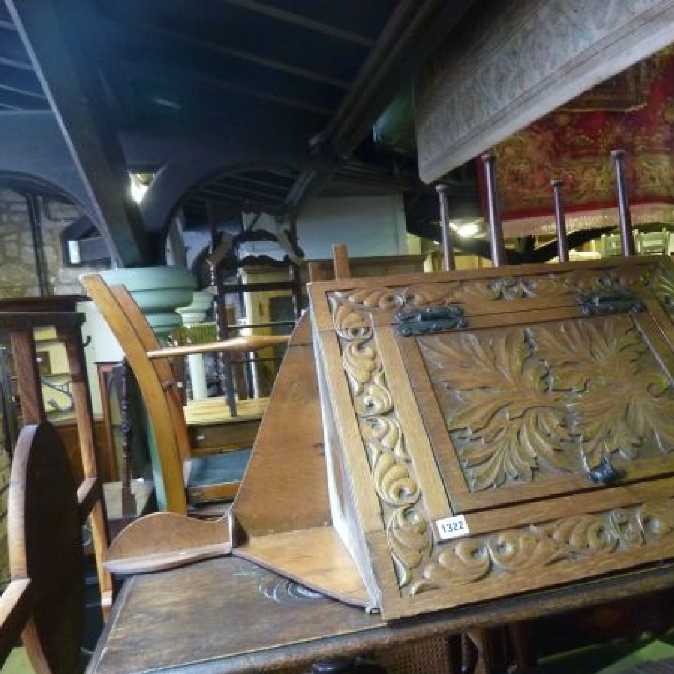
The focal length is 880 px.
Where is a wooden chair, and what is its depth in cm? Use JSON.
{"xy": [168, 403], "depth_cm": 187.0}
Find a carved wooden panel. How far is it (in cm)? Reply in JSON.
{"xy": [542, 429], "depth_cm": 110.7}
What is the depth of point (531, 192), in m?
2.587
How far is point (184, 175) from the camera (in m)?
2.624
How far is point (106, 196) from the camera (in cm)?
217.9
